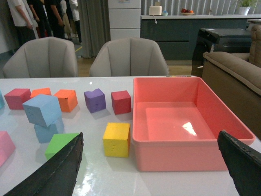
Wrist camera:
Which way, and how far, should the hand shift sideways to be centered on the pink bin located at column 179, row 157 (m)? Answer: 0.095 to the right
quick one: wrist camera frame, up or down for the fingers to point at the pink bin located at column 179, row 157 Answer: down
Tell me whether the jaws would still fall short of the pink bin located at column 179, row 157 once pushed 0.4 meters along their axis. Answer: no
